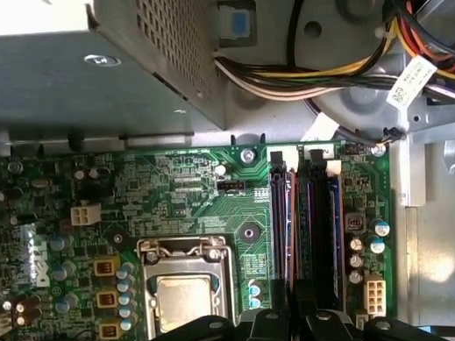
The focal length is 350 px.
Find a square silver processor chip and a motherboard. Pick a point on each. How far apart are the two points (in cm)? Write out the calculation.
Square silver processor chip: pixel (184, 295), depth ≈ 19.4 cm
Motherboard: pixel (111, 248), depth ≈ 19.7 cm
Difference across the image ≈ 5.0 cm
Depth difference = 19.7 − 19.4 = 0.3 cm
Total distance = √(difference across the image² + depth difference²) = √(5.0² + 0.3²) = 5.0 cm
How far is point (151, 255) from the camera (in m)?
0.194
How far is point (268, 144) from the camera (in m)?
0.194
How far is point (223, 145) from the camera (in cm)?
19.4
